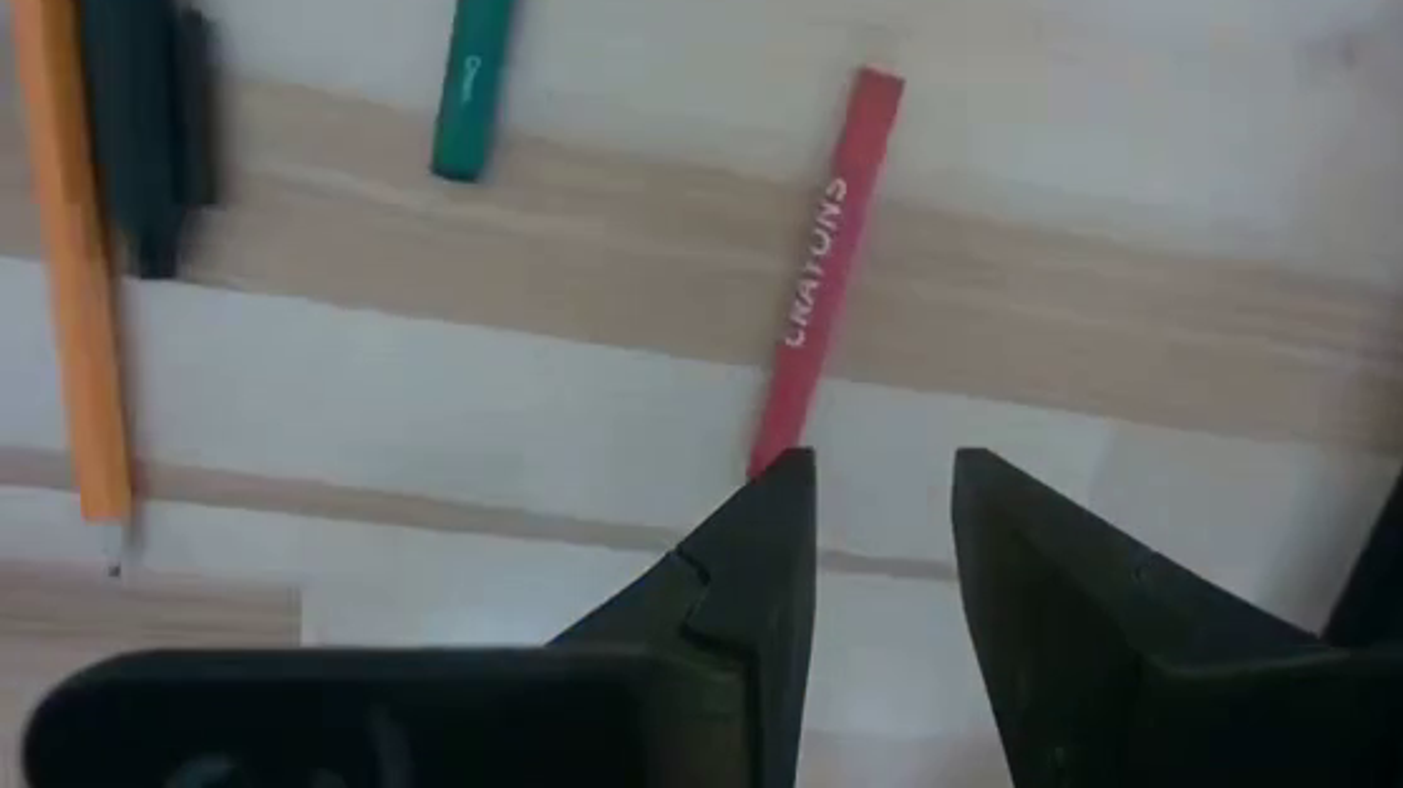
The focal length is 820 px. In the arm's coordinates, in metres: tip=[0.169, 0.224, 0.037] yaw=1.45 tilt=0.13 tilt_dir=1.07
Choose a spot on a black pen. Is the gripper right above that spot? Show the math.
Black pen: pixel (139, 86)
Spot straight below the gripper: (833, 336)
Error right in the image ≈ -0.106 m
Error up in the image ≈ 0.047 m
Image right, in the arm's axes = (cos(yaw), sin(yaw)) = (cos(1.45), sin(1.45)) = (0.121, 0.993)
Image up, in the arm's axes = (-sin(yaw), cos(yaw)) = (-0.993, 0.121)
Move = error right * image right + error up * image up = -0.106 * (0.121, 0.993) + 0.047 * (-0.993, 0.121) = (-0.059, -0.100) m
New position = tip + move = (0.169, 0.224) + (-0.059, -0.100) = (0.110, 0.124) m
Length of the move = sqrt((-0.059)^2 + (-0.100)^2) = 0.116 m
Lined up (within 0.02 m)? 0.116 >= 0.02, so no
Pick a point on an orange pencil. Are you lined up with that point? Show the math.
Orange pencil: pixel (61, 210)
Spot straight below the gripper: (833, 336)
Error right in the image ≈ -0.123 m
Error up in the image ≈ 0.028 m
Image right, in the arm's axes = (cos(yaw), sin(yaw)) = (cos(1.45), sin(1.45)) = (0.121, 0.993)
Image up, in the arm's axes = (-sin(yaw), cos(yaw)) = (-0.993, 0.121)
Move = error right * image right + error up * image up = -0.123 * (0.121, 0.993) + 0.028 * (-0.993, 0.121) = (-0.043, -0.119) m
New position = tip + move = (0.169, 0.224) + (-0.043, -0.119) = (0.126, 0.105) m
Length of the move = sqrt((-0.043)^2 + (-0.119)^2) = 0.127 m
Lined up (within 0.02 m)? 0.127 >= 0.02, so no
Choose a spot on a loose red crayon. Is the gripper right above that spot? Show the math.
Loose red crayon: pixel (819, 260)
Spot straight below the gripper: (833, 336)
Error right in the image ≈ -0.003 m
Error up in the image ≈ 0.015 m
Image right, in the arm's axes = (cos(yaw), sin(yaw)) = (cos(1.45), sin(1.45)) = (0.121, 0.993)
Image up, in the arm's axes = (-sin(yaw), cos(yaw)) = (-0.993, 0.121)
Move = error right * image right + error up * image up = -0.003 * (0.121, 0.993) + 0.015 * (-0.993, 0.121) = (-0.015, -0.001) m
New position = tip + move = (0.169, 0.224) + (-0.015, -0.001) = (0.154, 0.223) m
Length of the move = sqrt((-0.015)^2 + (-0.001)^2) = 0.015 m
Lined up (within 0.02 m)? 0.015 < 0.02, so yes
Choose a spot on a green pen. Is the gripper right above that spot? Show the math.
Green pen: pixel (479, 33)
Spot straight below the gripper: (833, 336)
Error right in the image ≈ -0.057 m
Error up in the image ≈ 0.054 m
Image right, in the arm's axes = (cos(yaw), sin(yaw)) = (cos(1.45), sin(1.45)) = (0.121, 0.993)
Image up, in the arm's axes = (-sin(yaw), cos(yaw)) = (-0.993, 0.121)
Move = error right * image right + error up * image up = -0.057 * (0.121, 0.993) + 0.054 * (-0.993, 0.121) = (-0.061, -0.050) m
New position = tip + move = (0.169, 0.224) + (-0.061, -0.050) = (0.108, 0.174) m
Length of the move = sqrt((-0.061)^2 + (-0.050)^2) = 0.079 m
Lined up (within 0.02 m)? 0.079 >= 0.02, so no
